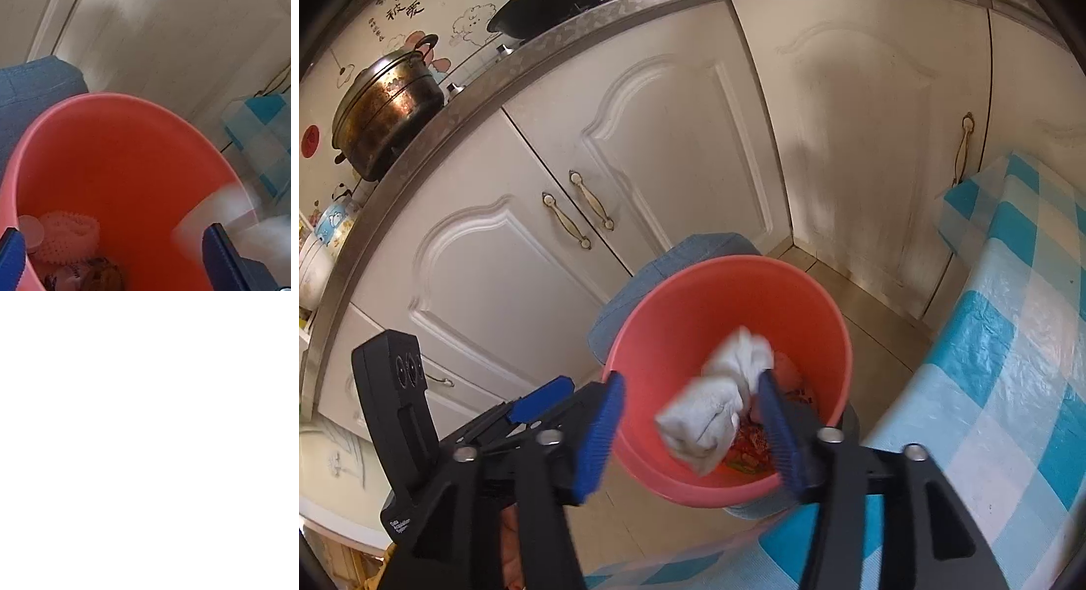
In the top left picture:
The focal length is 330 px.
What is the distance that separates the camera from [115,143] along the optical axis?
1.007 feet

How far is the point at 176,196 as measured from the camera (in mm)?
328

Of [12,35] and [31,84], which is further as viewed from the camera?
[12,35]

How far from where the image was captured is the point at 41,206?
13.98 inches

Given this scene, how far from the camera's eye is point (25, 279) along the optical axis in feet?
0.46

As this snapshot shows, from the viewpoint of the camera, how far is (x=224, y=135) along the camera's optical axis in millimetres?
630

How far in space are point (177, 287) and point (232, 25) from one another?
0.42 meters

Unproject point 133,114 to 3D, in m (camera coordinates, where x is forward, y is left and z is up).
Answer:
(0.289, 0.010, 0.027)

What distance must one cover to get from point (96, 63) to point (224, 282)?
2.089 ft

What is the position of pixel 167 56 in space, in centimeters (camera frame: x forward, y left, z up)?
(60.2, -4.2, 16.6)

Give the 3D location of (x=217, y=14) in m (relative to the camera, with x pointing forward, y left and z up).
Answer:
(0.521, -0.126, 0.222)

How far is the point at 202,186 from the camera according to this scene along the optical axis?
30.9 centimetres

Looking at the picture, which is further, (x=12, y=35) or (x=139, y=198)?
(x=12, y=35)

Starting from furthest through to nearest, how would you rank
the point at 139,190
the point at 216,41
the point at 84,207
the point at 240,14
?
the point at 216,41 > the point at 240,14 > the point at 84,207 > the point at 139,190

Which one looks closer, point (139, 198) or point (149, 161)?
point (149, 161)

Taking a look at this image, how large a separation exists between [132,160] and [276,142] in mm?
307

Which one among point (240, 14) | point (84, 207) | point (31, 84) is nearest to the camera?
point (31, 84)

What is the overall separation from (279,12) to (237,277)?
501 millimetres

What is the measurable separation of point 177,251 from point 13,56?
1.574 ft

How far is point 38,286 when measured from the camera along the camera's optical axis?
14.1 centimetres

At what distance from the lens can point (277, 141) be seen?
52.2 centimetres

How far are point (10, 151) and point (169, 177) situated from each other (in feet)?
0.50

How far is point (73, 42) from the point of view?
2.224ft
